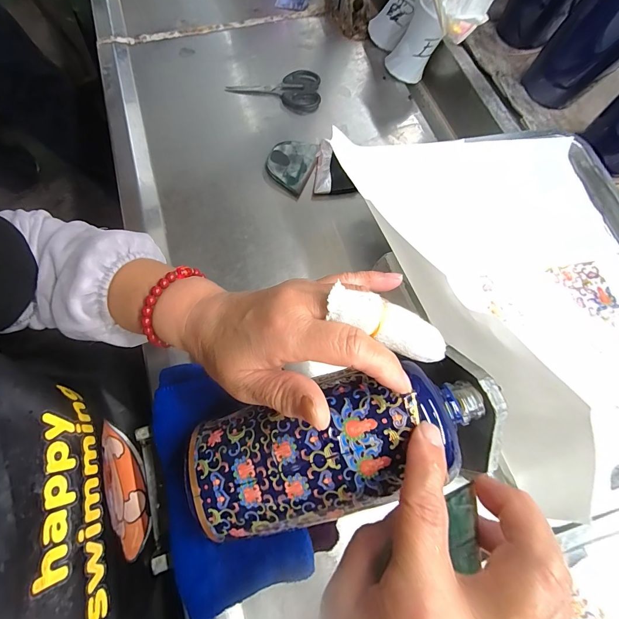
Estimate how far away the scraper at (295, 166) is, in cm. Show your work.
Endpoints: (317, 144), (291, 196)
Actual span ≈ 7.4 cm
Span in pixels = √((317 − 291)² + (196 − 144)²) = 58 px
Focal length ≈ 340 px
Depth = focal length × actual span / span in pixels = 340 × 7.4 / 58 = 43.4 cm
